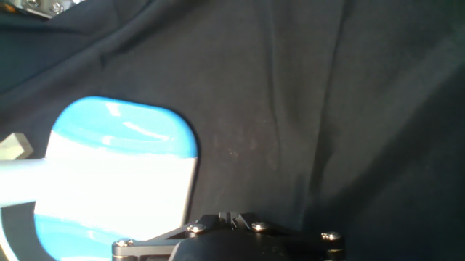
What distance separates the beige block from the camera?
It's 34.9 cm away.
